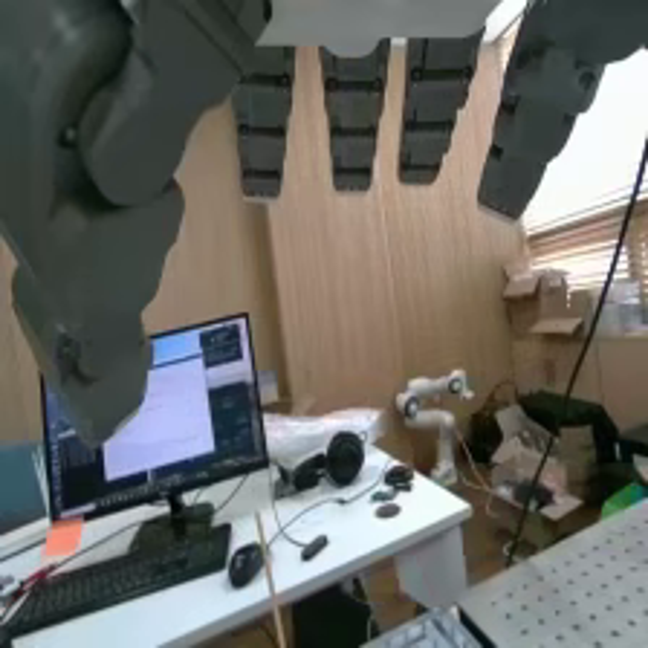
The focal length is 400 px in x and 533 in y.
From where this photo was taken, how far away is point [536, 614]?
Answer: ~46.1 cm
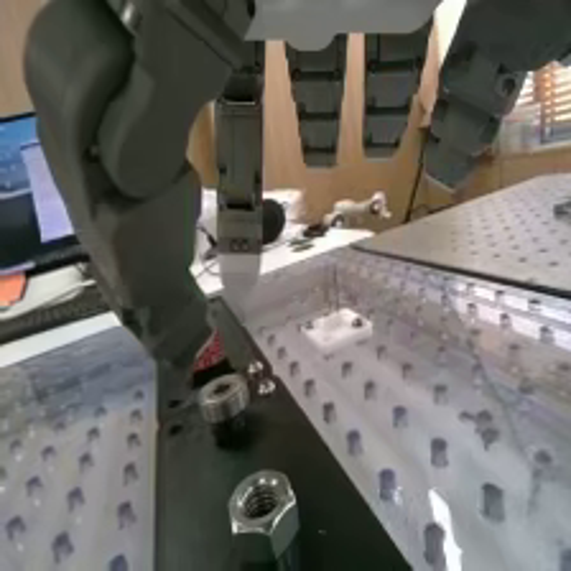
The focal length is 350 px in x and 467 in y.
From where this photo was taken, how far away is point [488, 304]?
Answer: ~23.3 cm
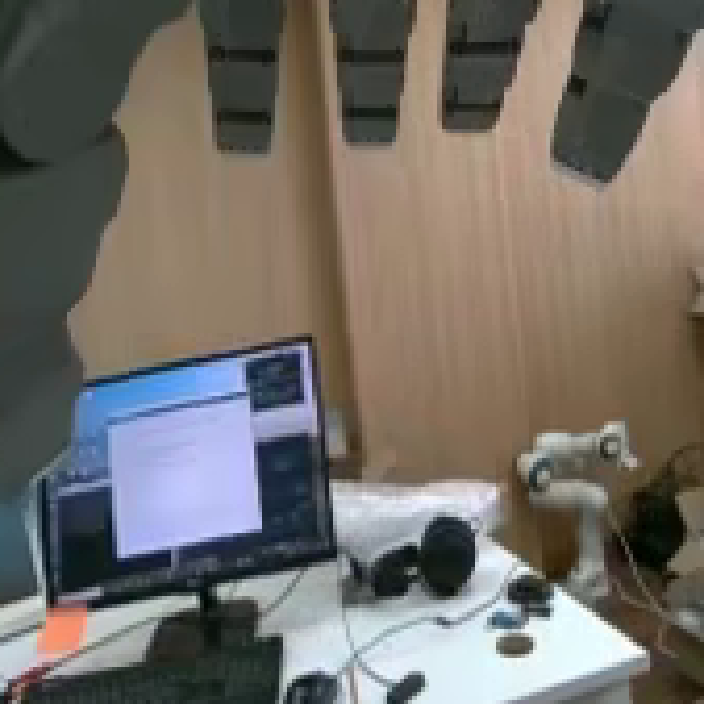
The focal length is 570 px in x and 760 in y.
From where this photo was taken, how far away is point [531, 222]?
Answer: ~286.1 cm
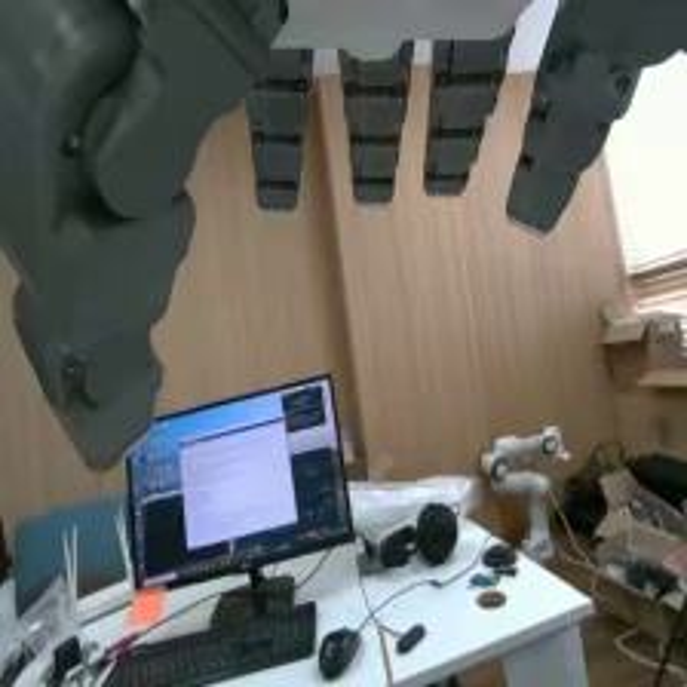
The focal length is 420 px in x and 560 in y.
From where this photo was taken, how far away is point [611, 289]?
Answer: ~306.8 cm
